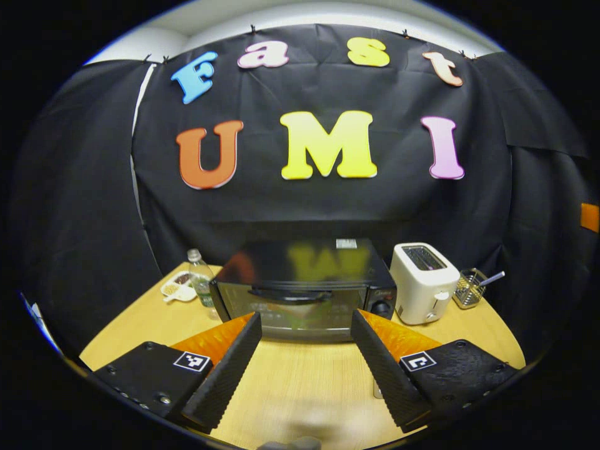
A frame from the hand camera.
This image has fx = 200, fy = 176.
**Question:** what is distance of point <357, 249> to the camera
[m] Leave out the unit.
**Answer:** 0.390

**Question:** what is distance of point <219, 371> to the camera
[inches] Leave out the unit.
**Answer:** 2.4

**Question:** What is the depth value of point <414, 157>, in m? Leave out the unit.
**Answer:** 0.582

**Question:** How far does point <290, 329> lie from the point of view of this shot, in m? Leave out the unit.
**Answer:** 0.326

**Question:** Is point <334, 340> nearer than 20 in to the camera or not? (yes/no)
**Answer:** yes

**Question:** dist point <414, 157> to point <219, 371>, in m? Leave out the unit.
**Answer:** 0.765

